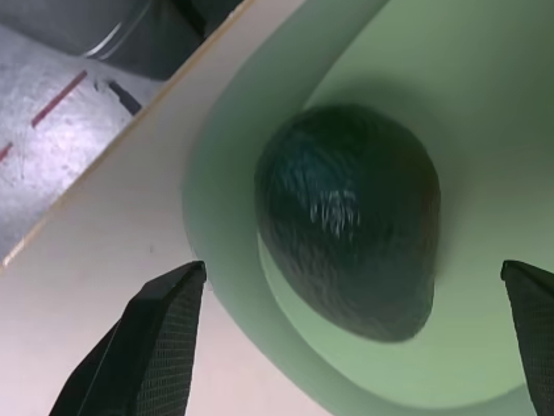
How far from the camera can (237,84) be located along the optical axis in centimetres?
18.5

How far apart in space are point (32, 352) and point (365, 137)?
6.06 inches

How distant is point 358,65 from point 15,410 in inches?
7.56

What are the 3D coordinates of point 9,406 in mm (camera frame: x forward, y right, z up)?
(211, -109, -81)

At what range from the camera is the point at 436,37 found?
0.184 meters

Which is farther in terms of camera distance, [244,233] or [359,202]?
[244,233]

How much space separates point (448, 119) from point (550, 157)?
45mm

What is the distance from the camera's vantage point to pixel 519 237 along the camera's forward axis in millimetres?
203

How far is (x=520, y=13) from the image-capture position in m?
0.183

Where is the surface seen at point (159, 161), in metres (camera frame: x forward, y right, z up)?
(0.190, -0.041, 0.016)

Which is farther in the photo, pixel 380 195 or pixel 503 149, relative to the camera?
pixel 503 149

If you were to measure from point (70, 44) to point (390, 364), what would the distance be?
28.6 centimetres

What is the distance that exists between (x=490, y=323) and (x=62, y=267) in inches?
6.81

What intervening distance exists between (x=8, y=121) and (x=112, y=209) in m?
0.774

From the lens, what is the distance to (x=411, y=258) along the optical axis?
15.8cm

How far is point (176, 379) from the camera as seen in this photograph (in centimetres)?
10.5

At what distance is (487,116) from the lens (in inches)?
7.52

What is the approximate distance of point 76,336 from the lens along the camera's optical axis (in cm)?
20.5

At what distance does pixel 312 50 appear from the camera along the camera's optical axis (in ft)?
0.601

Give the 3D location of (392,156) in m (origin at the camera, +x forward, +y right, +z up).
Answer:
(0.154, 0.035, 0.015)

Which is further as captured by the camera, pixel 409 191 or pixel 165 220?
pixel 165 220
